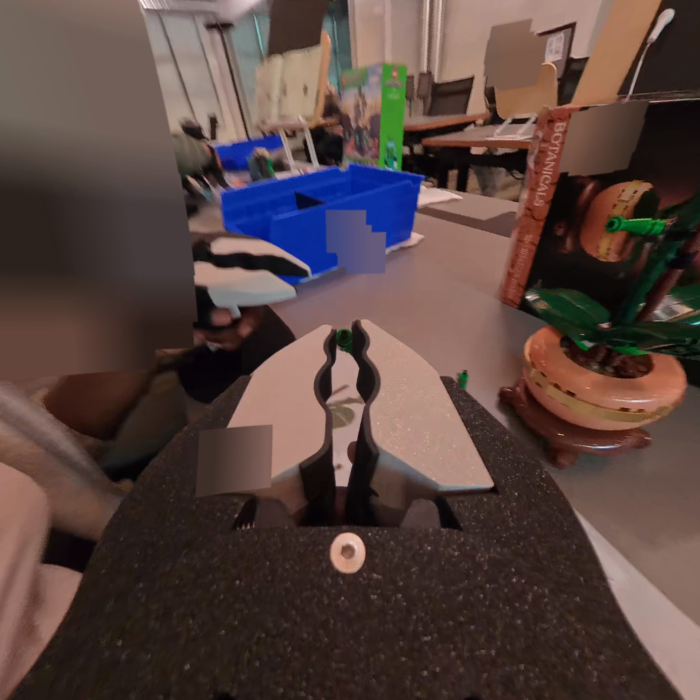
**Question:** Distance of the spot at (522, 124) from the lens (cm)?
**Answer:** 180.6 cm

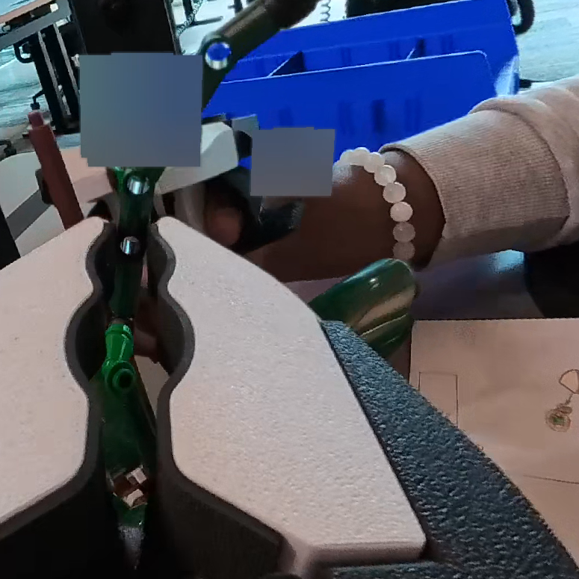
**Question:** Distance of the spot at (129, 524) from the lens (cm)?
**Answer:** 16.4 cm

